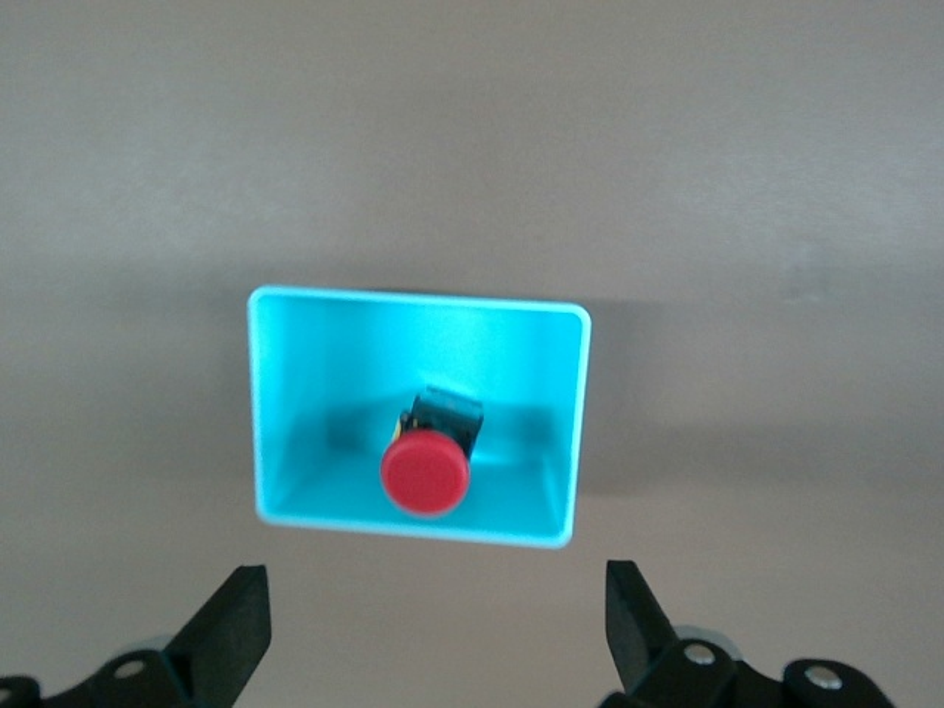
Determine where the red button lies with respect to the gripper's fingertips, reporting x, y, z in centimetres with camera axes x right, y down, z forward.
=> (-1.2, -1.7, 7.7)
